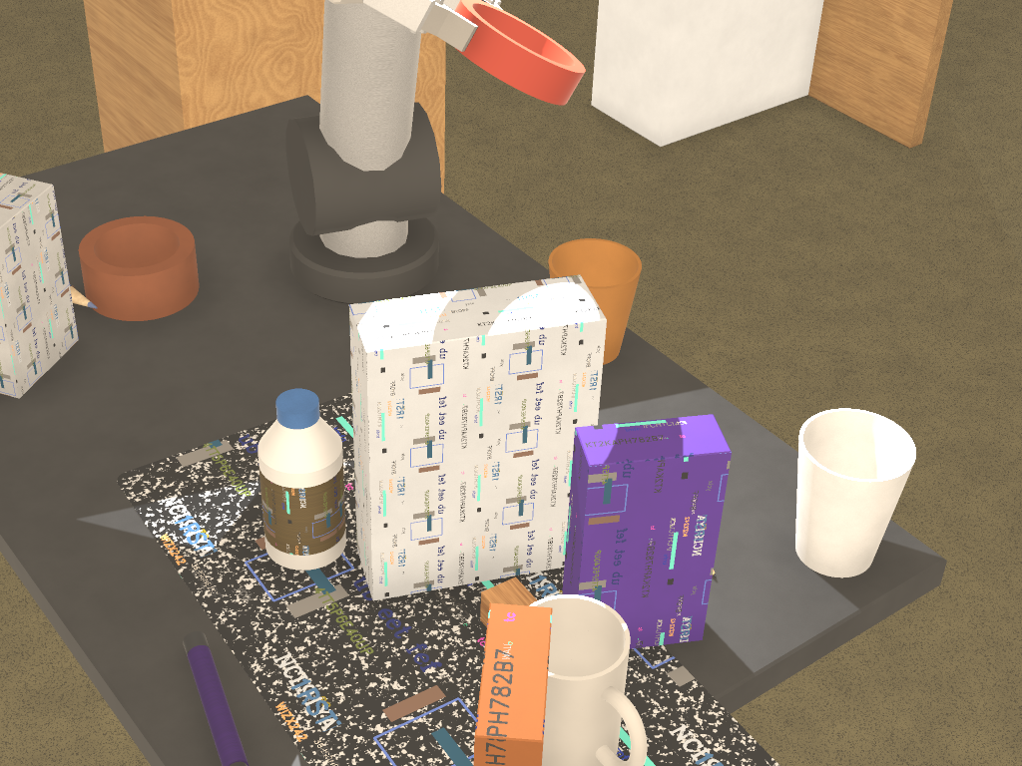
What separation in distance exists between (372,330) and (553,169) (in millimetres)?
1937

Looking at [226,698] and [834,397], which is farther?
[834,397]

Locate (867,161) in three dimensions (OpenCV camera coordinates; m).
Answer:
(0.684, -0.426, 2.962)

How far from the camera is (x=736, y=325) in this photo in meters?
2.500

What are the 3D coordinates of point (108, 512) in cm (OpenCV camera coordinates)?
(-30.8, 9.9, 118.0)

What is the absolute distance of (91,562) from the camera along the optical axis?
1136mm

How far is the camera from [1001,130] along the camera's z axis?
10.120ft

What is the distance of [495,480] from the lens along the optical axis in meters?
1.076

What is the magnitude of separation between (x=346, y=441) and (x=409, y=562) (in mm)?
187

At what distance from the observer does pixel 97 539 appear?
1.156 metres

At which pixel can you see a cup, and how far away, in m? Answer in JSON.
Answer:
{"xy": [844, 504], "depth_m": 1.096}

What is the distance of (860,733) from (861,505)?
819 millimetres

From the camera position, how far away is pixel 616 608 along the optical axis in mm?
1056

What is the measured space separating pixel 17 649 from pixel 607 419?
0.951m

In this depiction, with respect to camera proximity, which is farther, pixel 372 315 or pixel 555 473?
pixel 555 473

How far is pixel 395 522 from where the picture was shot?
3.521 ft

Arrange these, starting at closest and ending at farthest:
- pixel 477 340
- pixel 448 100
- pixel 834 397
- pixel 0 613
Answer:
pixel 477 340, pixel 0 613, pixel 834 397, pixel 448 100

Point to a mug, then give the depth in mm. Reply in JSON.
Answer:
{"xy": [590, 698], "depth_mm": 942}

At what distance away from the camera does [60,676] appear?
6.081ft
